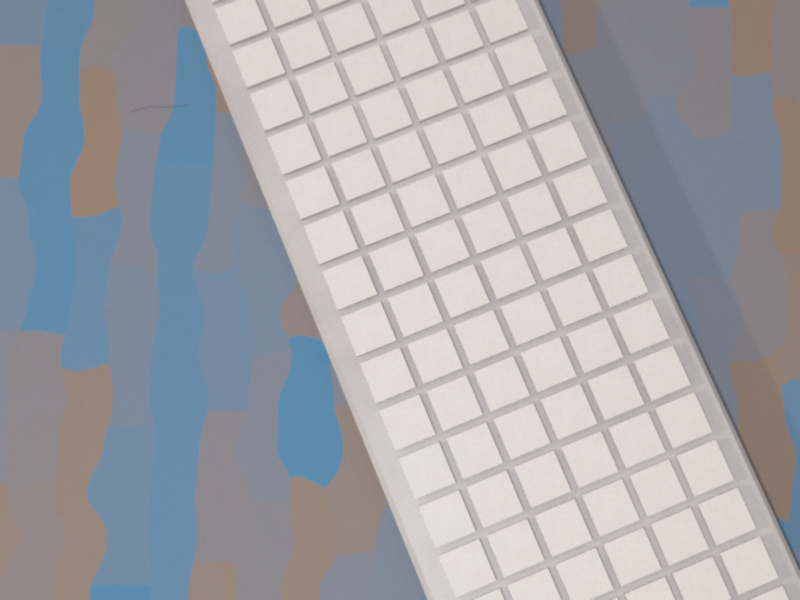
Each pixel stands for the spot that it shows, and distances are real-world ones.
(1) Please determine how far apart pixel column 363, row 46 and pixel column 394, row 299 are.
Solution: ~10.3cm
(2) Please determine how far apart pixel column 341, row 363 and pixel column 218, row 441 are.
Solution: ~5.7cm
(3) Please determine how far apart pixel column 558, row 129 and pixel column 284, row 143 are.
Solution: ~10.6cm
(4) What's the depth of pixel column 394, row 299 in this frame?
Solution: ~47.8cm
